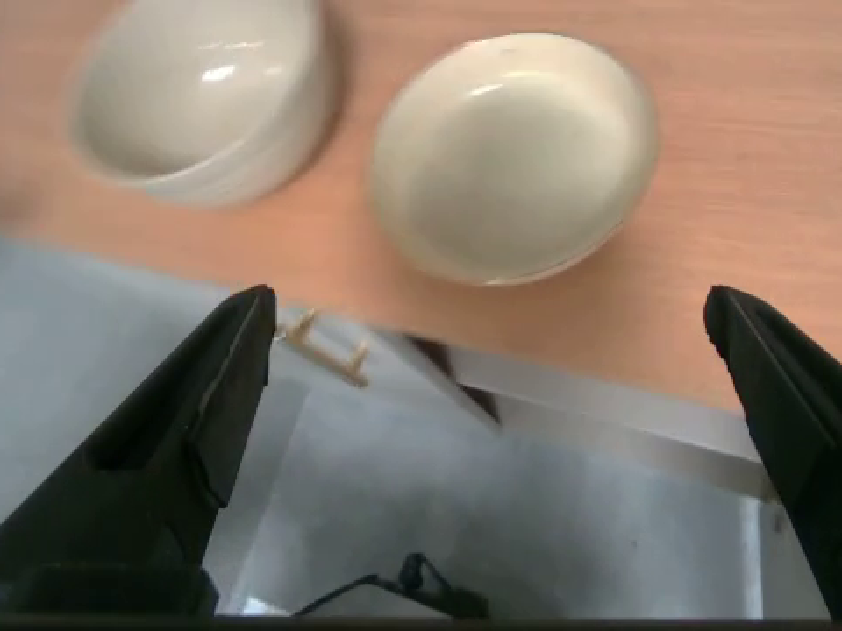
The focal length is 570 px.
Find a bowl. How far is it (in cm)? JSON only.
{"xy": [514, 151], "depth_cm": 32.8}
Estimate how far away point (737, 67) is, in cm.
31.7
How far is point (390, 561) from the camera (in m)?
1.023
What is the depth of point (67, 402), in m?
0.656
